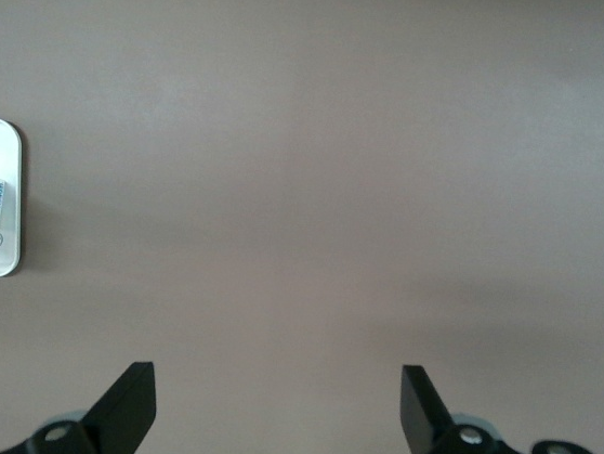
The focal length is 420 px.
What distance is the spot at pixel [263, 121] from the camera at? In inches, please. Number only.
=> 22.0
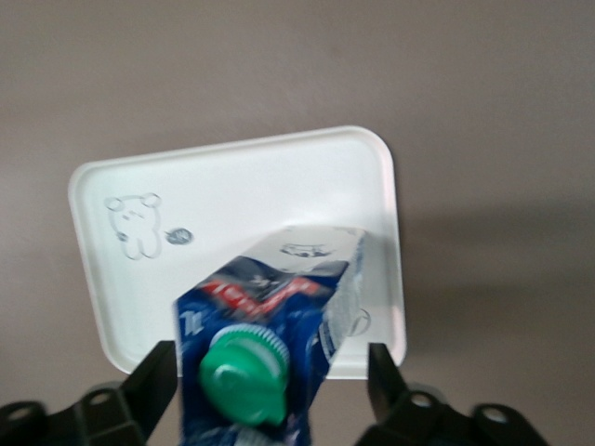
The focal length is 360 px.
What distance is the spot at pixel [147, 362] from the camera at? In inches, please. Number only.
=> 5.1
